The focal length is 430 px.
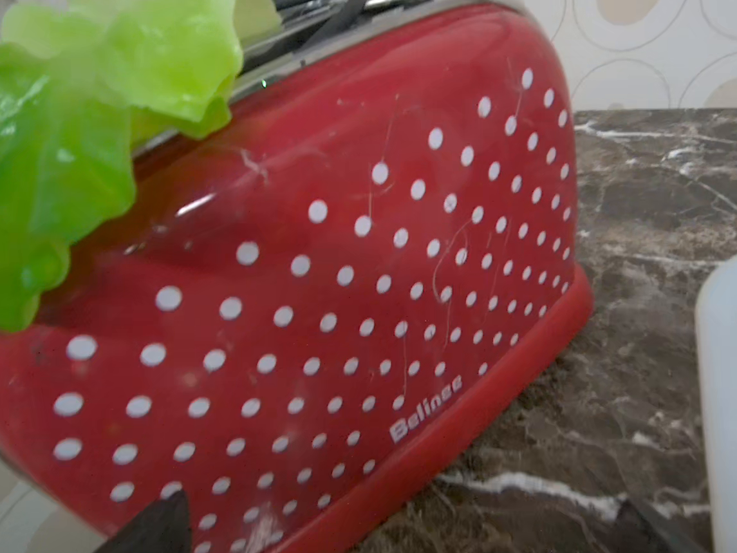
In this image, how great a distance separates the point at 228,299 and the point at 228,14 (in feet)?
0.227

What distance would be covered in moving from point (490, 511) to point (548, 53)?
0.195m

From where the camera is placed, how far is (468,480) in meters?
0.221

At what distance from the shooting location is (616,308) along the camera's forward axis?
0.885 ft

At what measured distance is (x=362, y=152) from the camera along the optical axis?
13.2cm

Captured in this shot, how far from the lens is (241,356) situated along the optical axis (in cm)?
13.7

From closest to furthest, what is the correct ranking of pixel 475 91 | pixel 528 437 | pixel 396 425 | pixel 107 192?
pixel 107 192 < pixel 475 91 < pixel 396 425 < pixel 528 437

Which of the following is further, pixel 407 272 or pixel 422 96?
pixel 407 272

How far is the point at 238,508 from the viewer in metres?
0.166

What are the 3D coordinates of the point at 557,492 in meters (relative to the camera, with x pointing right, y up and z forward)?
(0.093, -0.099, 0.205)

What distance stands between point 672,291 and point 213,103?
0.287 metres

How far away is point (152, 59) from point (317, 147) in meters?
0.044

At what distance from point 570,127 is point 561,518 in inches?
6.65

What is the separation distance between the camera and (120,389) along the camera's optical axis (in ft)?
0.409

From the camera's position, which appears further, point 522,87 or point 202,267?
point 522,87

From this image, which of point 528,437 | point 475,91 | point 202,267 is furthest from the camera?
point 528,437

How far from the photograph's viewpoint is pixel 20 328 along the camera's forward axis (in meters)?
0.106

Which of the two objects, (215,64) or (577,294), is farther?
(577,294)

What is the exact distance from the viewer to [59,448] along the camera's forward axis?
0.124m

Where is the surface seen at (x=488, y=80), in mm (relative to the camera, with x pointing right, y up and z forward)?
(42, 64, 148)

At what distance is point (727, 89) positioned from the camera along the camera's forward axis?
415 millimetres

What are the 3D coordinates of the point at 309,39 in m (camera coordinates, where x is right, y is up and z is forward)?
(-0.021, 0.081, 0.160)

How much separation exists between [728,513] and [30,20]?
216mm
